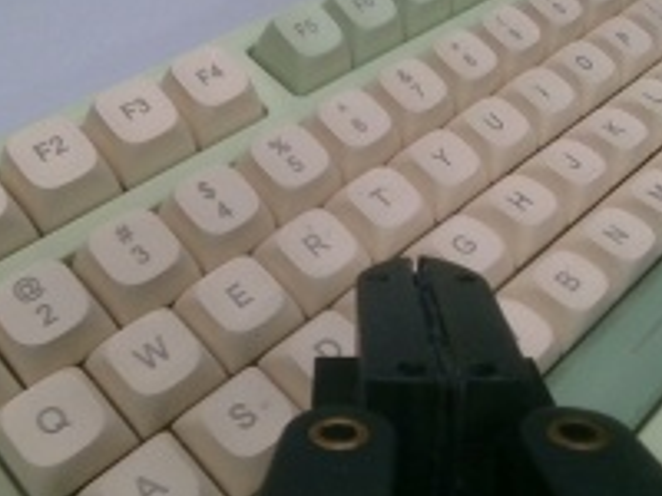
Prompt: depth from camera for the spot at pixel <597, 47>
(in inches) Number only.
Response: 7.6

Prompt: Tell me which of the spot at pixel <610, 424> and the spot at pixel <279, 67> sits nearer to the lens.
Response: spot at pixel <610, 424>

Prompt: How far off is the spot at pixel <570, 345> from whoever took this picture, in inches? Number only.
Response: 5.4

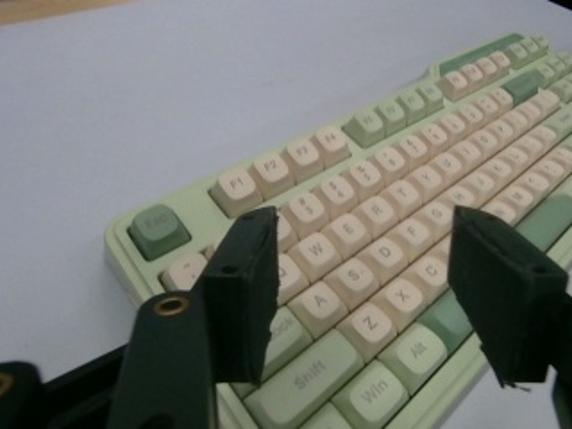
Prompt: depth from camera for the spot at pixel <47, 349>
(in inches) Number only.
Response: 6.6

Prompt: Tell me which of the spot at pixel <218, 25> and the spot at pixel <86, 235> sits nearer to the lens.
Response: spot at pixel <86, 235>

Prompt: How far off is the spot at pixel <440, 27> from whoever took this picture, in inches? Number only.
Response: 15.2

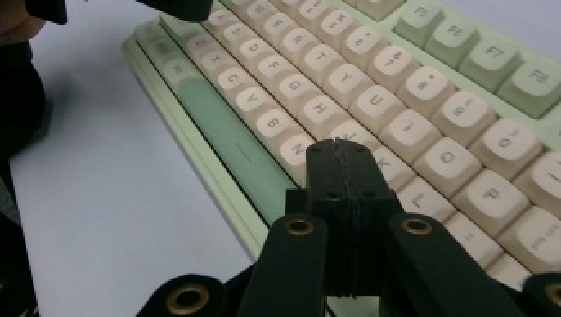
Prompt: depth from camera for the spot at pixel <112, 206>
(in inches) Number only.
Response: 7.6

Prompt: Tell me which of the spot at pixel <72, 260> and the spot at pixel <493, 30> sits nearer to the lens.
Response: spot at pixel <493, 30>

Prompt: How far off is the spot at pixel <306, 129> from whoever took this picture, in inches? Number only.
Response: 6.1

